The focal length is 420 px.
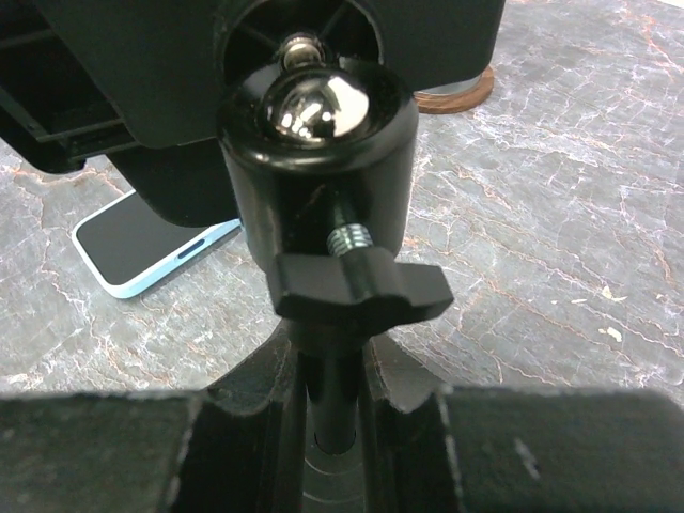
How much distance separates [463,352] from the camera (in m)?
0.216

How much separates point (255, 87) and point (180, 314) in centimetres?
19.5

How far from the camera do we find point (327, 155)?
0.064 meters

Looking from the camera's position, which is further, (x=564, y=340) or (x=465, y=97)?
(x=465, y=97)

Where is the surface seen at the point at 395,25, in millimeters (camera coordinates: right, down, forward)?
(11, -46, 82)

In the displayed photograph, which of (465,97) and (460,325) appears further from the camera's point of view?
(465,97)

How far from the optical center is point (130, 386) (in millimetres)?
219

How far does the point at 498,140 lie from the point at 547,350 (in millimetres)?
164

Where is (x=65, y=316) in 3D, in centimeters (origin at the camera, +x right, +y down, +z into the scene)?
(-16.4, 3.5, 24.7)

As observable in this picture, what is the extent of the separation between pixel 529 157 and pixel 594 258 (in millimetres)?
90

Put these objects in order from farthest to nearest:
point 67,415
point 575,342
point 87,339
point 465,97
point 465,97 → point 87,339 → point 575,342 → point 67,415

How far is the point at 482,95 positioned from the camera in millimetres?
332

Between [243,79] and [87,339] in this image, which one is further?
[87,339]

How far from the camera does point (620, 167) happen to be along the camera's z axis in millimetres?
283

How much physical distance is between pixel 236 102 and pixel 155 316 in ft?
0.661

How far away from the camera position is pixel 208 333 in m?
0.233

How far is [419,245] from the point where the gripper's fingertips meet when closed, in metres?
0.123

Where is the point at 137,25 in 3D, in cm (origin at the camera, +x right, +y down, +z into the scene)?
(-3.5, -4.0, 7.1)

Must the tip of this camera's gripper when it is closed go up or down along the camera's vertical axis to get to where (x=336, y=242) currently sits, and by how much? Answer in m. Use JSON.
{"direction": "up", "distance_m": 0.023}

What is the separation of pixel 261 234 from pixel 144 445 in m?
0.048

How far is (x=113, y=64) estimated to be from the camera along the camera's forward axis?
0.074m

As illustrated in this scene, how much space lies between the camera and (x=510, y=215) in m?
0.266

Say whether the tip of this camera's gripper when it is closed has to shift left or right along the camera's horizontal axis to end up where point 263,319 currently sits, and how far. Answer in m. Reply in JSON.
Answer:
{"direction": "left", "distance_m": 0.041}

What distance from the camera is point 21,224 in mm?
295

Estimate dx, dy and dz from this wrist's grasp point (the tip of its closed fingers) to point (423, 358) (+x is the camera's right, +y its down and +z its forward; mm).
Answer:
(45, 31, 66)

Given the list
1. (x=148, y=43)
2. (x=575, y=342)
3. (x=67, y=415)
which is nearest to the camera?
(x=67, y=415)

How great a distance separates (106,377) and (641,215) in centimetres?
32.8
